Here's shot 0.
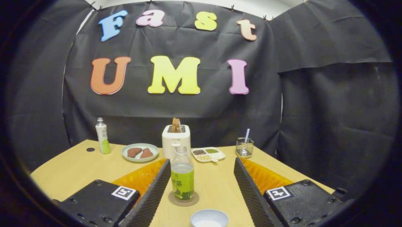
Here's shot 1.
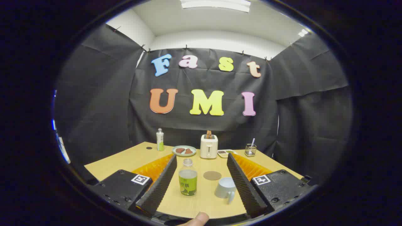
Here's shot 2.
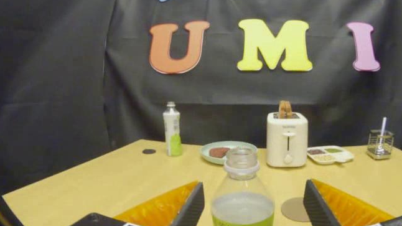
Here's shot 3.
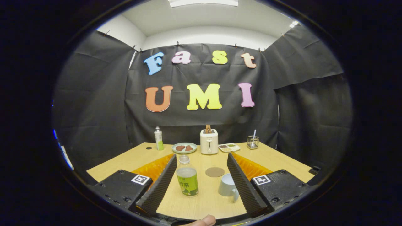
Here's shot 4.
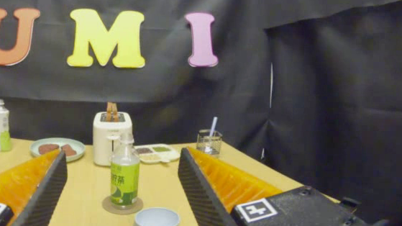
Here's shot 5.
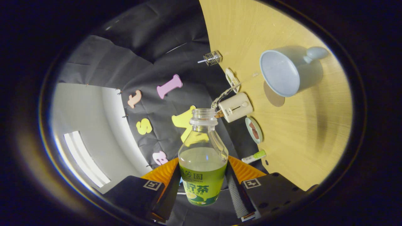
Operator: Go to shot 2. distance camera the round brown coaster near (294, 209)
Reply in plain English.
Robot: 31 centimetres from the camera.
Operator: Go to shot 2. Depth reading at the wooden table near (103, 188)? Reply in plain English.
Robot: Its depth is about 41 centimetres.
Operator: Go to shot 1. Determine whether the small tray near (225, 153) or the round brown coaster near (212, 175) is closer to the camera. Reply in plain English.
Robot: The round brown coaster, by the look of it.
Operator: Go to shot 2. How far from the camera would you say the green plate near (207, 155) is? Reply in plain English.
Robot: Maybe 63 centimetres.
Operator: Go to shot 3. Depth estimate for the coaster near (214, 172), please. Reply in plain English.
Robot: 41 centimetres or so.
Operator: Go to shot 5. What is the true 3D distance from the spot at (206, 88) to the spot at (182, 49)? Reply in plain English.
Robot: That's roughly 58 centimetres.
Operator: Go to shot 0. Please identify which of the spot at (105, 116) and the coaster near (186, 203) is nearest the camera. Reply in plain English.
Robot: The coaster near (186, 203), by the look of it.
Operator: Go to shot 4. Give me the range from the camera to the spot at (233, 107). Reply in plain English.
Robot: The spot at (233, 107) sits about 122 centimetres away.
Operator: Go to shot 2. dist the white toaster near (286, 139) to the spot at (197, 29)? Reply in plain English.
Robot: approx 71 centimetres
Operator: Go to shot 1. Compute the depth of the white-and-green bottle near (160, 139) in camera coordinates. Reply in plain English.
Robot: The depth is 71 centimetres.
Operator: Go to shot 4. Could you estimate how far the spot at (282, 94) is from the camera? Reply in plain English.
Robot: 122 centimetres or so.
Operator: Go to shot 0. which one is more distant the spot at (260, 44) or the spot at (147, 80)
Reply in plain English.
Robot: The more distant is the spot at (260, 44).
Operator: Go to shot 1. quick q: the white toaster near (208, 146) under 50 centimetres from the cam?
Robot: no
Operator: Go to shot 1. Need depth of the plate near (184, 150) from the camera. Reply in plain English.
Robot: Depth: 75 centimetres.
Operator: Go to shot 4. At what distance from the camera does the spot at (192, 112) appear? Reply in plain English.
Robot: The camera is 111 centimetres from the spot at (192, 112).
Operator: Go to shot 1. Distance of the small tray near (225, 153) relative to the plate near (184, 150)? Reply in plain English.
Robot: My estimate is 33 centimetres.
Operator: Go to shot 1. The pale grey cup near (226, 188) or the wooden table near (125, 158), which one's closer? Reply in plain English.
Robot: The pale grey cup is closer.
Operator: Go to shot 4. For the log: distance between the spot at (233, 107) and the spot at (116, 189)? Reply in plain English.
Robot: The distance is about 86 centimetres.
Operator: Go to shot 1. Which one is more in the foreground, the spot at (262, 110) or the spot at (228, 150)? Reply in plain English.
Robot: The spot at (228, 150), by the look of it.
